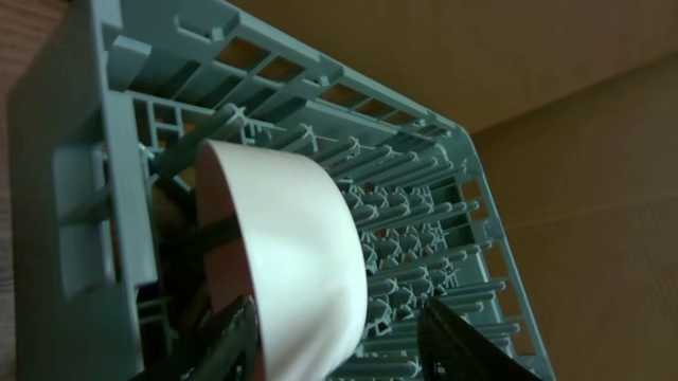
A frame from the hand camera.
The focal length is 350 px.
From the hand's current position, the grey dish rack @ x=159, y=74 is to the left.
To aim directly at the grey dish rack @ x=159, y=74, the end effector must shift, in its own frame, up.
